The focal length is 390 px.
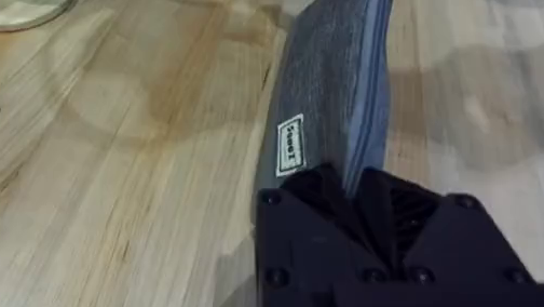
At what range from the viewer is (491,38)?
41.5cm

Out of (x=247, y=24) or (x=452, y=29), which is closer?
(x=247, y=24)

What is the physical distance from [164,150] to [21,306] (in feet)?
0.40

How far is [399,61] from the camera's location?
368mm

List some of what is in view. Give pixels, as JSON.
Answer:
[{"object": "bag", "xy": [332, 108]}]

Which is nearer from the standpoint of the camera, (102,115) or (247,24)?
(102,115)

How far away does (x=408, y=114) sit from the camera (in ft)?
1.09

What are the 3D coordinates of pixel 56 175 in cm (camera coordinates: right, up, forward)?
(-13.7, -1.4, 24.3)

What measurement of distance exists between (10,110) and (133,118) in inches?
3.28

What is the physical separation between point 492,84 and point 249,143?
242mm

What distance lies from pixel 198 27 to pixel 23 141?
17.0 centimetres

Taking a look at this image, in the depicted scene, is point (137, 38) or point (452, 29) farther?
point (452, 29)

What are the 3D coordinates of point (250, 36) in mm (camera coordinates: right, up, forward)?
(-19, 105, 348)

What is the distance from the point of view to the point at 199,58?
322mm

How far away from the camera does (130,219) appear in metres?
0.24

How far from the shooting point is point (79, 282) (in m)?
0.21

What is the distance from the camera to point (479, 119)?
1.133 feet

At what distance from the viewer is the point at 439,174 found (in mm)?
304
